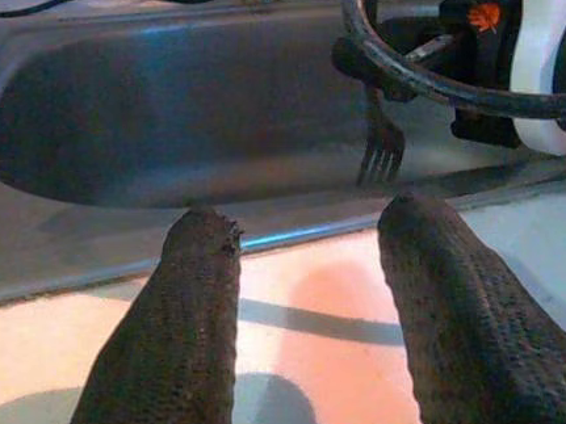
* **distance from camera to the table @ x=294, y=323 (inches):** 6
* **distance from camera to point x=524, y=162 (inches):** 8
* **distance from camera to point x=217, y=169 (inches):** 21
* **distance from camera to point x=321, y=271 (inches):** 6
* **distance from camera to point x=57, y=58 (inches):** 17
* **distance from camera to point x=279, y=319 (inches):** 6
